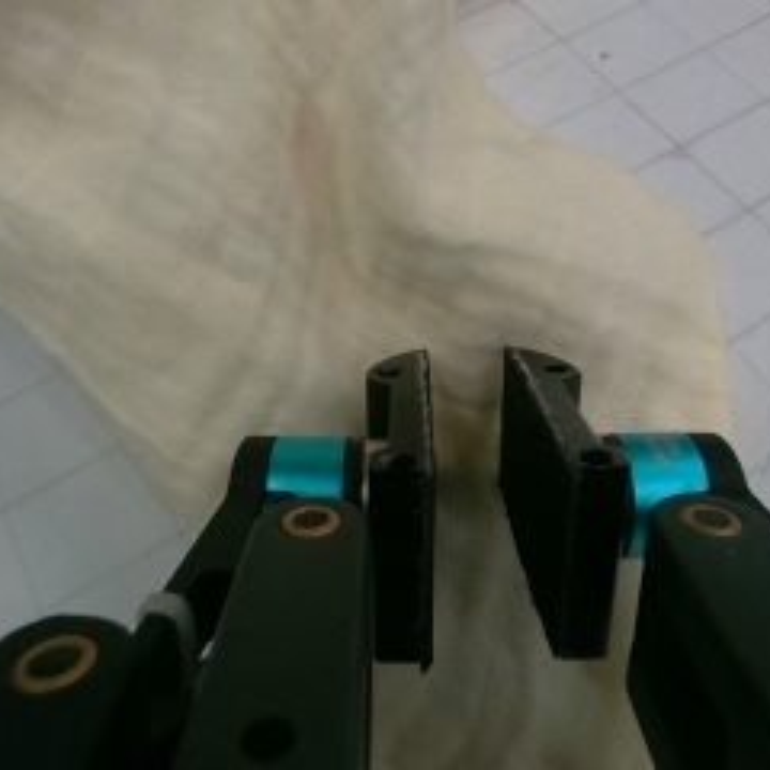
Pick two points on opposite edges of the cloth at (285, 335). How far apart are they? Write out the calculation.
Actual size ≈ 8.9 cm
Opposite edges: (135, 461), (529, 132)
Size in the image = √((529 − 135)² + (461 − 132)²) = 513 px
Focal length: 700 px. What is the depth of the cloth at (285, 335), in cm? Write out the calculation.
Depth = focal length × actual size ÷ size in the image = 700 × 8.9 ÷ 513 = 12.1 cm
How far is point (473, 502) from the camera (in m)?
0.095
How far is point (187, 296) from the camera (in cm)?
11.2
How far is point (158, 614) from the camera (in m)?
0.060
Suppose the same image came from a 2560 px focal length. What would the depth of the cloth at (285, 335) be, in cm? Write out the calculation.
Depth = focal length × actual size ÷ size in the image = 2560 × 8.9 ÷ 513 = 44.4 cm
